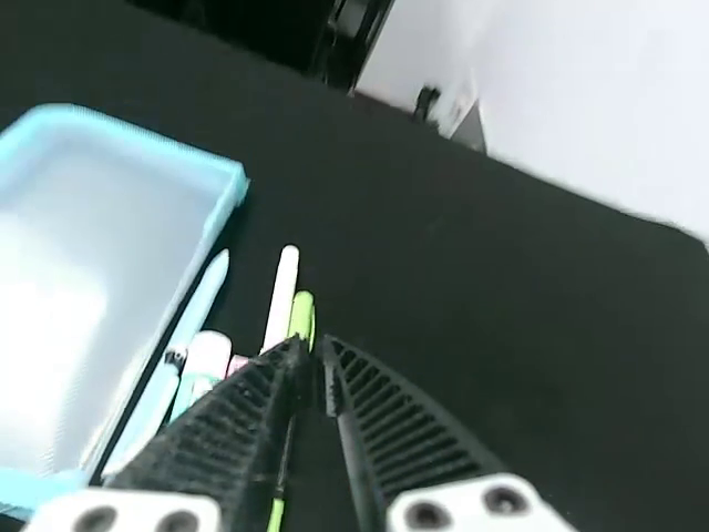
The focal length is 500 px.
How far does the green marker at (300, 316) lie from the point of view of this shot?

27.9 centimeters

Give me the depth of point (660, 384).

35.9 centimeters

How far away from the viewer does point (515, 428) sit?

29.4 centimeters

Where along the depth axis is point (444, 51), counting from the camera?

134.3 centimeters

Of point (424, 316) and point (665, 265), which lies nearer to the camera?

point (424, 316)

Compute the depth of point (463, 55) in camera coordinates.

131.9 centimeters

